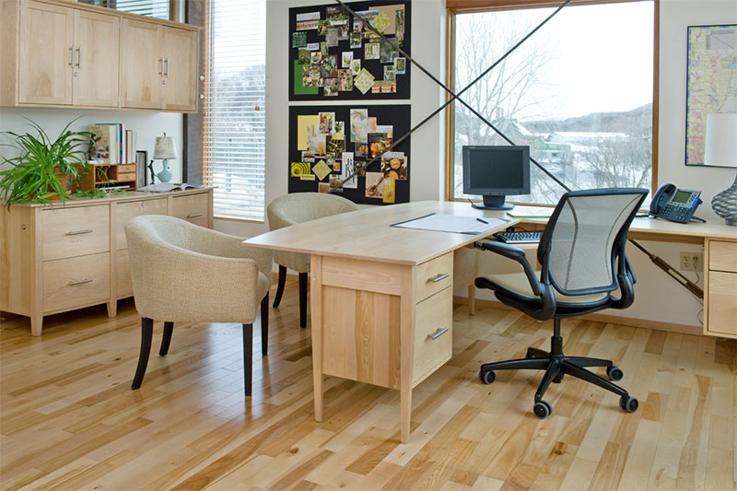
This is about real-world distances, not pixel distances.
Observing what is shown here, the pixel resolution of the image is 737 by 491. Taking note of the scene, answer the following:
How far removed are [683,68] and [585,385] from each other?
2094 mm

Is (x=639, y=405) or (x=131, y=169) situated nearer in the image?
(x=639, y=405)

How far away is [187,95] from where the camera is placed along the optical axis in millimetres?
5371

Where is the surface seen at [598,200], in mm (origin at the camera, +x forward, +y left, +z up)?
(2924, -977, 192)

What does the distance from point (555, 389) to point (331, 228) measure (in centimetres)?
134

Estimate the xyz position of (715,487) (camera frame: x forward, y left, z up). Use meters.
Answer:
(2.41, -1.22, -0.85)

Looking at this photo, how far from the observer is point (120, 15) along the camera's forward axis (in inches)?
185

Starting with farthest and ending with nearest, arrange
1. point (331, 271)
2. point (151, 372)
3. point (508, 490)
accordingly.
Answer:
1. point (151, 372)
2. point (331, 271)
3. point (508, 490)

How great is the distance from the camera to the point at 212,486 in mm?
2369

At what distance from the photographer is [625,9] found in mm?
4398

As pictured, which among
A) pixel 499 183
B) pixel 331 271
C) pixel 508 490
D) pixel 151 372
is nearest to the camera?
pixel 508 490

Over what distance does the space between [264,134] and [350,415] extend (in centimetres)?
326

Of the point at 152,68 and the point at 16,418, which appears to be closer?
the point at 16,418

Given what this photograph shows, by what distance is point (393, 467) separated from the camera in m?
2.54

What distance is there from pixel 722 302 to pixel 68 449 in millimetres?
3160

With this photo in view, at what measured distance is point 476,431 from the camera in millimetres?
2854

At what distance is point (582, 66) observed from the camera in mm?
4562

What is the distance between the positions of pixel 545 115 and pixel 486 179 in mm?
754

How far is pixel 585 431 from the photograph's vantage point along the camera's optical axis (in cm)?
287

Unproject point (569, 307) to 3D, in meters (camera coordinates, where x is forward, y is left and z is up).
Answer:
(3.07, -0.90, -0.28)

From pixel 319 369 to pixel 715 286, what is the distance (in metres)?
2.13

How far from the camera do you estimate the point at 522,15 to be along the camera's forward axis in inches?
186

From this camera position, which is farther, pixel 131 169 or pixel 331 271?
pixel 131 169
